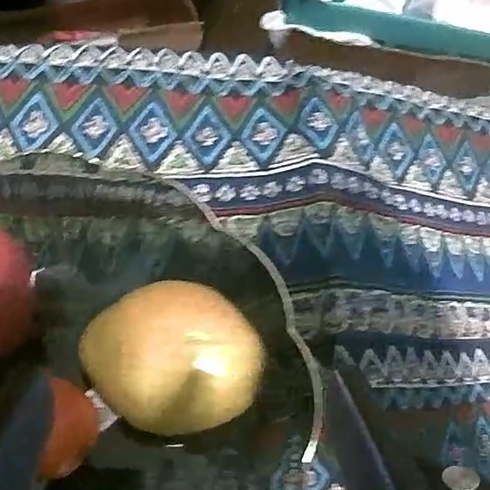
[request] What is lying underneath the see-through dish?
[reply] A patterned cloth is lying underneath the see-through dish.
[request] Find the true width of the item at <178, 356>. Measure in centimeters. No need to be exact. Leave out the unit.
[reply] 8
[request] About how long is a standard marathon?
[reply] A standard marathon is about 42 kilometres long.
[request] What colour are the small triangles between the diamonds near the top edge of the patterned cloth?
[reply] The small triangles are red.
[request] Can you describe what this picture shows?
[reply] It shows a large yellow fruit and some red and orange round items in a clear dish on a patterned cloth, with dark gripper parts at the edges.
